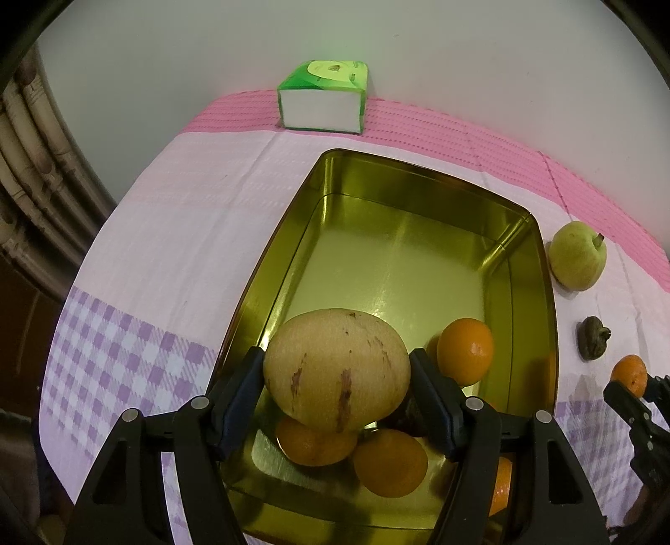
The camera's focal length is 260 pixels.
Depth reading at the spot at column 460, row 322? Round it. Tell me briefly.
The spot at column 460, row 322 sits about 14 cm away.
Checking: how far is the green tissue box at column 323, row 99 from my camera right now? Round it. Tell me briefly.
Its depth is about 23 cm.
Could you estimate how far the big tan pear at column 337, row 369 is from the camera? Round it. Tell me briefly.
9 cm, roughly.
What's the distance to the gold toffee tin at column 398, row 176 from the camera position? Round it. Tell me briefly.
The depth is 18 cm.
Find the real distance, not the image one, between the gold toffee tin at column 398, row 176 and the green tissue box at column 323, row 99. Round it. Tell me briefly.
About 14 cm, straight-line.
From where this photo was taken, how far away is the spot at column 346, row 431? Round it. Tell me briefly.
Close to 9 cm.
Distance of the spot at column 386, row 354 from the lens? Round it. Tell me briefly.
Looks like 9 cm.
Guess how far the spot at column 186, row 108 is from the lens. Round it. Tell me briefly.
Its depth is about 36 cm.
